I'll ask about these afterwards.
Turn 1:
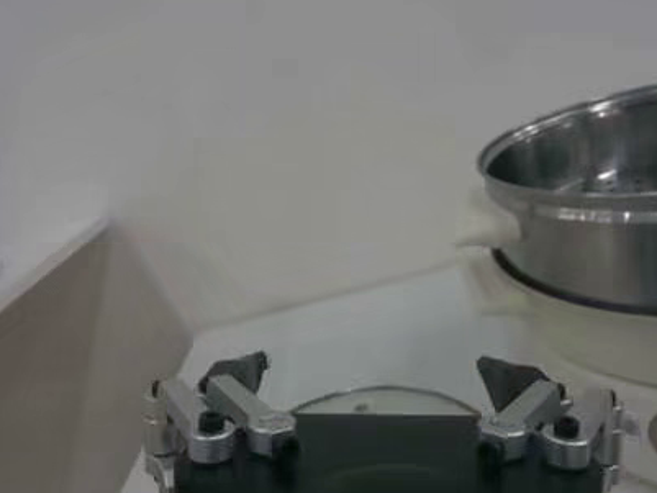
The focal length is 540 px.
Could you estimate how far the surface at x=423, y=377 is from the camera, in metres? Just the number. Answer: 0.561
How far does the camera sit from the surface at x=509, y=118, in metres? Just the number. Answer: 0.710
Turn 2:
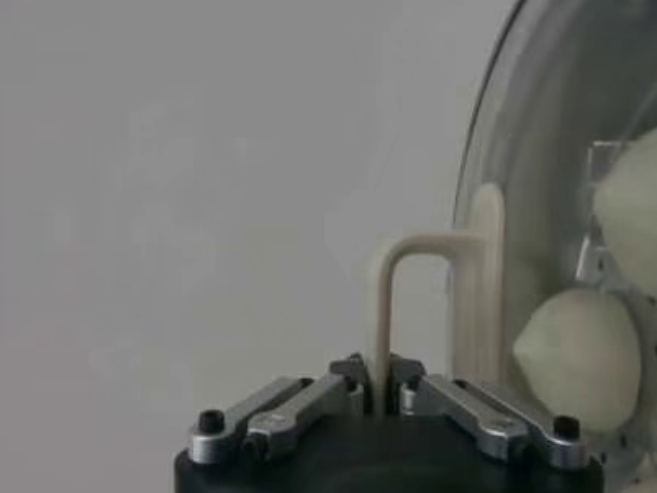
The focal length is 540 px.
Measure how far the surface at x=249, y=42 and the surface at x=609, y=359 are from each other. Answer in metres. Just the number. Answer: 0.394
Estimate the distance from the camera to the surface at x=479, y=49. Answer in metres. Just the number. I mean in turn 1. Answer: 0.682
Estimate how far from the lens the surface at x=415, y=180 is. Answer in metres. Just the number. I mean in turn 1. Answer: 0.744
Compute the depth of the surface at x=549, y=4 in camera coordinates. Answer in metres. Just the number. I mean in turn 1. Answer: 0.655
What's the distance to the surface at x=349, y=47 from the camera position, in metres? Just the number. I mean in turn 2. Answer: 0.494
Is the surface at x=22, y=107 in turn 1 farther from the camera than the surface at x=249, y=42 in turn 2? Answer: Yes.
